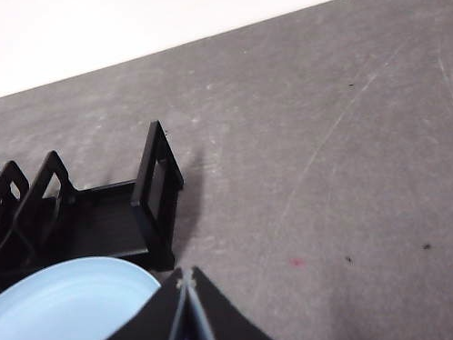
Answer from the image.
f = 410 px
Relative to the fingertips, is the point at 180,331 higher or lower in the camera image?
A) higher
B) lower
B) lower
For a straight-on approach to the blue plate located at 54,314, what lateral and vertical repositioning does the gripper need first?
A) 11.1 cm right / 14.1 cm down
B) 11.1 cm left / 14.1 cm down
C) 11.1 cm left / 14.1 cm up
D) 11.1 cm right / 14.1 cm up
B) 11.1 cm left / 14.1 cm down
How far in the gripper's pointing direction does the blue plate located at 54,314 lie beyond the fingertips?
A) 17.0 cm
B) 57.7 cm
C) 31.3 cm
A) 17.0 cm
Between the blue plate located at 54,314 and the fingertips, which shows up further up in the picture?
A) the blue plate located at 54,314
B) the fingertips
B) the fingertips
